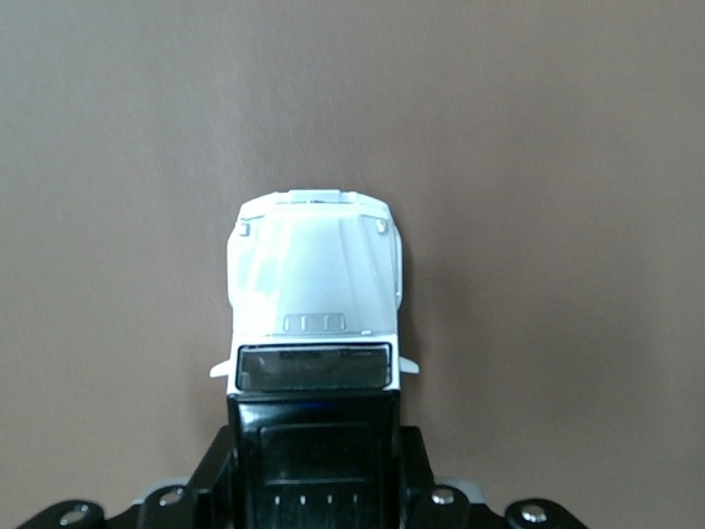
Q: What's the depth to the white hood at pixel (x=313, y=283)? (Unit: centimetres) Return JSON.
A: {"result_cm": 13.7}
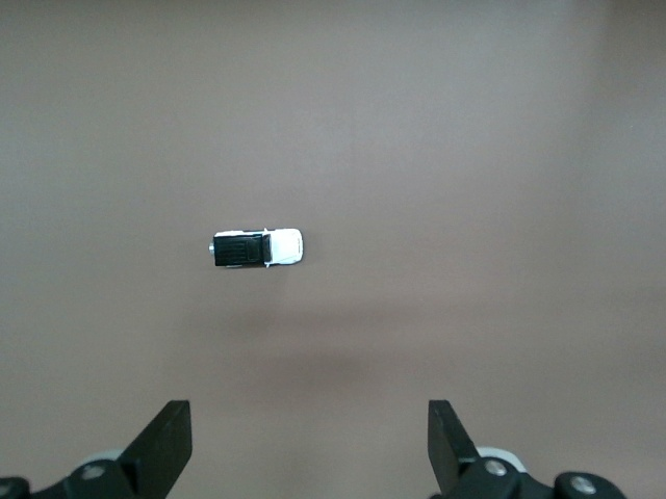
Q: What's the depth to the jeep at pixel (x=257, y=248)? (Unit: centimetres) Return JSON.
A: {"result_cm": 57.3}
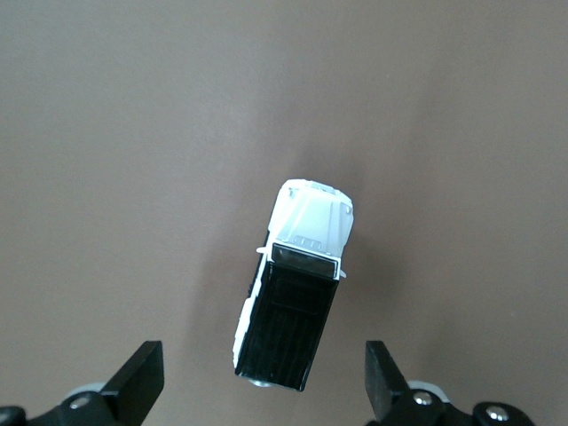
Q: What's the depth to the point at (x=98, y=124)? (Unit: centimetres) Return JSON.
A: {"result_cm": 23.3}
